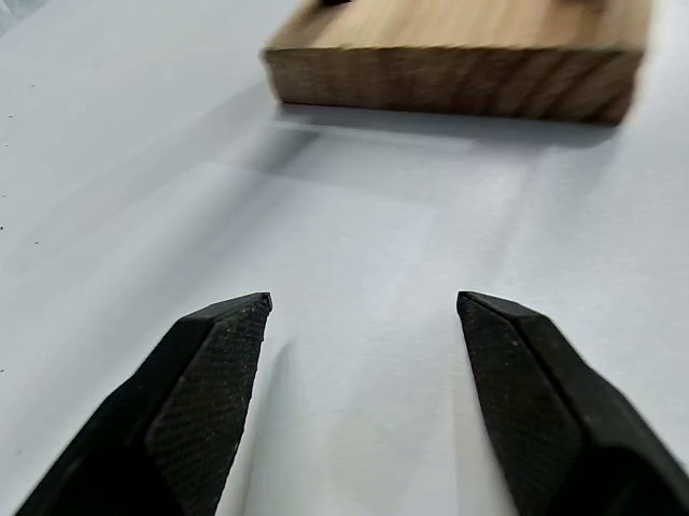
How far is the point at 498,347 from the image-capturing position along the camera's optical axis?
7.3 centimetres

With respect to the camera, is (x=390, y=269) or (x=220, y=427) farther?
(x=390, y=269)

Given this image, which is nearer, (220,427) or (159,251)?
(220,427)

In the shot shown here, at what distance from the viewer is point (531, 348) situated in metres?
0.063

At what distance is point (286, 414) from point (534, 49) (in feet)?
0.524

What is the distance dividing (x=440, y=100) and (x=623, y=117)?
7.5 centimetres

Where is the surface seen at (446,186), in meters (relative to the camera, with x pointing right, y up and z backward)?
(0.038, 0.039, -0.136)

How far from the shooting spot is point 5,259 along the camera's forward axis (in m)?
0.169

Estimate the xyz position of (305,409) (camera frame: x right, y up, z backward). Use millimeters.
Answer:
(-16, -40, -101)

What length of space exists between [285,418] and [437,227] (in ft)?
0.285

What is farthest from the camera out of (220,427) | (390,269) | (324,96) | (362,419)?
(324,96)

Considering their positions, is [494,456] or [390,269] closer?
[494,456]

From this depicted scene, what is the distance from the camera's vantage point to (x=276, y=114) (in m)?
0.184

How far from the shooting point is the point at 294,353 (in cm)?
11.2

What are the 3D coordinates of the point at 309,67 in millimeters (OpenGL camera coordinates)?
(-24, 110, -169)

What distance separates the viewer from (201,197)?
0.160 m

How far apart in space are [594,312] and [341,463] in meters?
0.087

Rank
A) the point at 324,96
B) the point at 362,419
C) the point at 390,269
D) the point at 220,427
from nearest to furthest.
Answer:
the point at 220,427
the point at 362,419
the point at 390,269
the point at 324,96

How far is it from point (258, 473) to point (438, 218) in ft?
0.348

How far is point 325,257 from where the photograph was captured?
130 millimetres

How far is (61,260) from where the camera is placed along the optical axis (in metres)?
0.158

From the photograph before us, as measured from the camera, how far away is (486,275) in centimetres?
11.2

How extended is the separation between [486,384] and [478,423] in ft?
0.063
